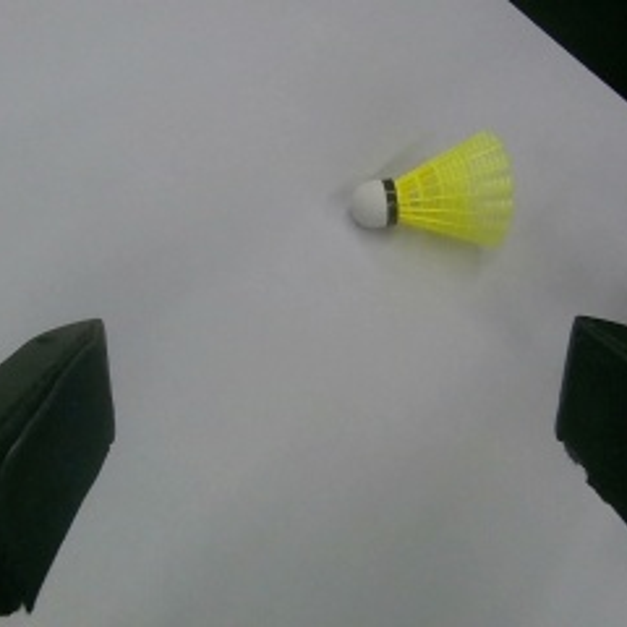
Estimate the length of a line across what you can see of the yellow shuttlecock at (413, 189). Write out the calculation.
True span ~ 8.2 cm
Opposite edges: (356, 189), (513, 189)
Span in the image = 513 - 356 = 157 px
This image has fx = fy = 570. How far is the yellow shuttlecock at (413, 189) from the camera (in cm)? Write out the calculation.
Distance = focal length * true span / span in the image = 570 * 8.2 / 157 = 29.8 cm
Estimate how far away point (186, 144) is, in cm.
32.2
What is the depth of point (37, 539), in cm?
7.1
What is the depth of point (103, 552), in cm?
22.3
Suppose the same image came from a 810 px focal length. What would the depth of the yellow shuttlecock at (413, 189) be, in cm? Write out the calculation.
Distance = focal length * true span / span in the image = 810 * 8.2 / 157 = 42.3 cm
